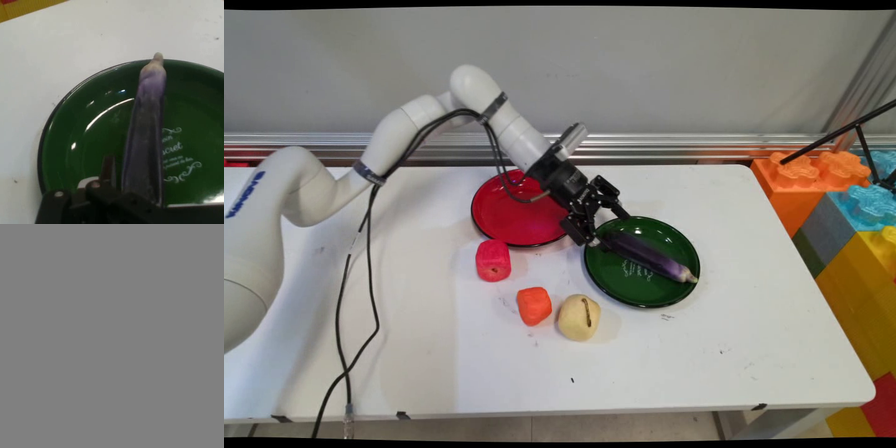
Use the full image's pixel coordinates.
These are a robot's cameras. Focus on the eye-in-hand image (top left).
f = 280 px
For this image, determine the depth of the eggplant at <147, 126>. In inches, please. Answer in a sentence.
The camera is separated from the eggplant at <147, 126> by 10.2 in.

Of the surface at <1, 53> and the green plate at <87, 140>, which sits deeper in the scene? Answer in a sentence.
Between the surface at <1, 53> and the green plate at <87, 140>, the object deeper in the scene is the surface at <1, 53>.

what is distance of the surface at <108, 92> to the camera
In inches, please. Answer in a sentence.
Looking through the camera, the surface at <108, 92> is about 12.7 in away.

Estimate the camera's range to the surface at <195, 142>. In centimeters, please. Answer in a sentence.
The camera sees the surface at <195, 142> at a depth of 28.3 cm.

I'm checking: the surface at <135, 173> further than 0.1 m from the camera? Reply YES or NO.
YES

